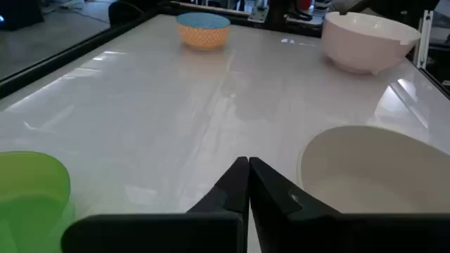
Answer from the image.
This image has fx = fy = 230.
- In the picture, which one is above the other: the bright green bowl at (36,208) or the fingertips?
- the fingertips
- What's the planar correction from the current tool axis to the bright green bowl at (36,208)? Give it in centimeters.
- left 19.9 centimeters, down 9.5 centimeters
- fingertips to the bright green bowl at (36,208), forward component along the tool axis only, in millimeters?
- 86 millimeters
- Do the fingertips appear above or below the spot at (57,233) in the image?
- above
